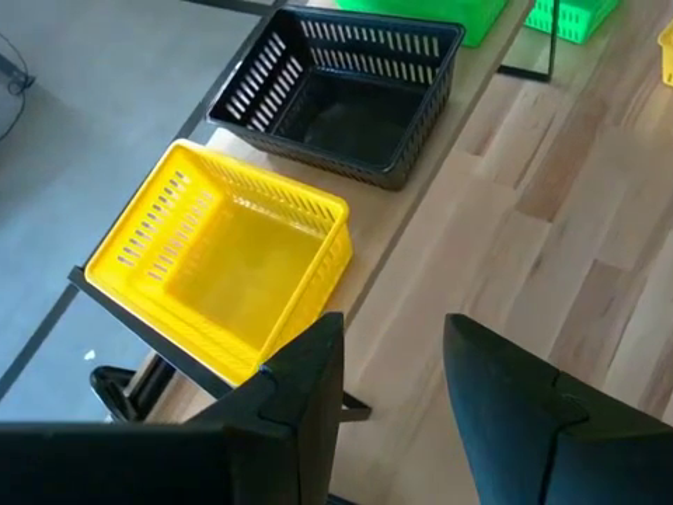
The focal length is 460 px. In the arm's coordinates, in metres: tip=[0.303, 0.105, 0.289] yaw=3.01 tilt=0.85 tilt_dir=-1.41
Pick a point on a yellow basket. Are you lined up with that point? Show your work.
Yellow basket: at (222, 258)
Spot straight below the gripper: (491, 434)
Gap right in the picture ~ -0.174 m
Gap up in the picture ~ 0.120 m
Picture right, in the arm's axes = (cos(yaw), sin(yaw)) = (cos(3.01), sin(3.01)) = (-0.991, 0.131)
Picture up, in the arm's axes = (-sin(yaw), cos(yaw)) = (-0.131, -0.991)
Move = gap right * picture right + gap up * picture up = -0.174 * (-0.991, 0.131) + 0.120 * (-0.131, -0.991) = (0.157, -0.142) m
Target = tip + move = (0.303, 0.105) + (0.157, -0.142) = (0.460, -0.037) m
Length of the move = sqrt(0.157**2 + (-0.142)**2) = 0.212 m
Lined up (within 0.02 m)? 0.212 >= 0.02, so no
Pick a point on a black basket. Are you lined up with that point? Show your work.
Black basket: at (331, 98)
Spot straight below the gripper: (491, 434)
Gap right in the picture ~ -0.088 m
Gap up in the picture ~ 0.256 m
Picture right, in the arm's axes = (cos(yaw), sin(yaw)) = (cos(3.01), sin(3.01)) = (-0.991, 0.131)
Picture up, in the arm's axes = (-sin(yaw), cos(yaw)) = (-0.131, -0.991)
Move = gap right * picture right + gap up * picture up = -0.088 * (-0.991, 0.131) + 0.256 * (-0.131, -0.991) = (0.054, -0.265) m
Target = tip + move = (0.303, 0.105) + (0.054, -0.265) = (0.357, -0.160) m
Length of the move = sqrt(0.054**2 + (-0.265)**2) = 0.270 m
Lined up (within 0.02 m)? 0.270 >= 0.02, so no
